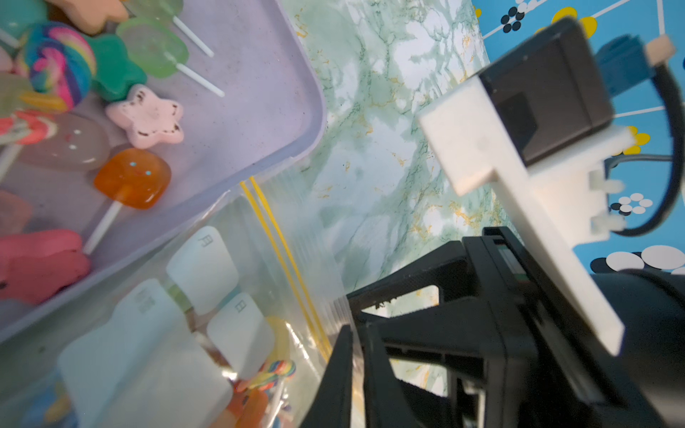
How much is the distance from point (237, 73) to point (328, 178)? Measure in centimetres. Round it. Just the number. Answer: 8
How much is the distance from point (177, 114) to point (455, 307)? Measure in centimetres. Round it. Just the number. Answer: 14
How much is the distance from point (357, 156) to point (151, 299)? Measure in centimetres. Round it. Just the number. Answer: 14
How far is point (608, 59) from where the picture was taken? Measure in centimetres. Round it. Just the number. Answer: 7
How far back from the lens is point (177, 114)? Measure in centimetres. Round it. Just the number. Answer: 10
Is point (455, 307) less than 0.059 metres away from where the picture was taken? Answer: no
